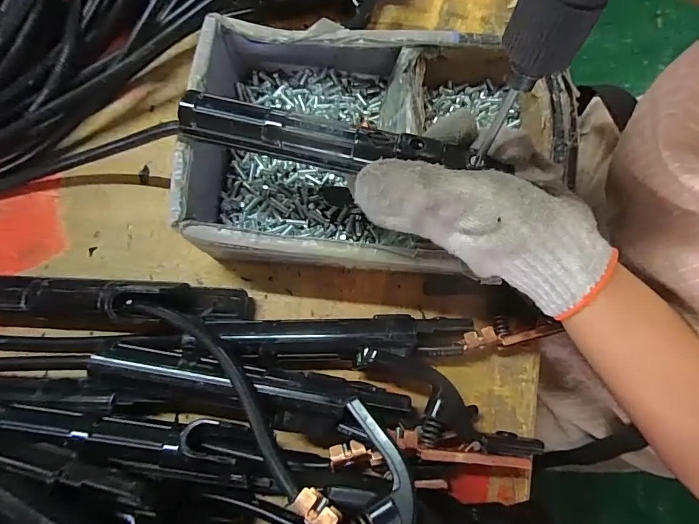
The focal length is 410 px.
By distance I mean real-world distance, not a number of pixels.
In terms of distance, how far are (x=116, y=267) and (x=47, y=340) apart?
0.221 ft

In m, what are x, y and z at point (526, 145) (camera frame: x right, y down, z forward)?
(0.094, -0.062, 0.208)

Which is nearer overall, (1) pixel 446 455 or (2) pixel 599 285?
(2) pixel 599 285

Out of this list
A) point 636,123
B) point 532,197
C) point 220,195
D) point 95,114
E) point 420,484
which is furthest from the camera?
point 95,114

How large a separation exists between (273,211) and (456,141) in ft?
0.465

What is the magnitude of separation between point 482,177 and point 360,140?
0.242ft

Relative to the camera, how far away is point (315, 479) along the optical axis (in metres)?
0.212

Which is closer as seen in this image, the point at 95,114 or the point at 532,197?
the point at 532,197

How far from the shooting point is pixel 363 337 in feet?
0.891

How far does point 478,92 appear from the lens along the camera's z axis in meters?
0.316

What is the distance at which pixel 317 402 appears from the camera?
9.58 inches

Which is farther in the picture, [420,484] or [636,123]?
[420,484]

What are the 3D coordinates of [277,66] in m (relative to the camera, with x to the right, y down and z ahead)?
(-0.058, -0.163, 0.344)

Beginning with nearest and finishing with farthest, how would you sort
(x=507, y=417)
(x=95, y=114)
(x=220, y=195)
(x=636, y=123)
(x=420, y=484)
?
(x=636, y=123) < (x=420, y=484) < (x=507, y=417) < (x=220, y=195) < (x=95, y=114)

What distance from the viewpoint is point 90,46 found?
1.191ft

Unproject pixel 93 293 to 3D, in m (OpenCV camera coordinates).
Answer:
(-0.172, 0.022, 0.291)

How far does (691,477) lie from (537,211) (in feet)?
0.603

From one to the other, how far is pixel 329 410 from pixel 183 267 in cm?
16.1

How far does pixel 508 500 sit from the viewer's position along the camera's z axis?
0.861 ft

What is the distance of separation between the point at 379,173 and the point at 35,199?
304 mm

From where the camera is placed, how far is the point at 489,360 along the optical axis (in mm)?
287

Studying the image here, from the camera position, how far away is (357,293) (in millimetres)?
305

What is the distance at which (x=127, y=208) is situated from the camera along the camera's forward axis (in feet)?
1.099
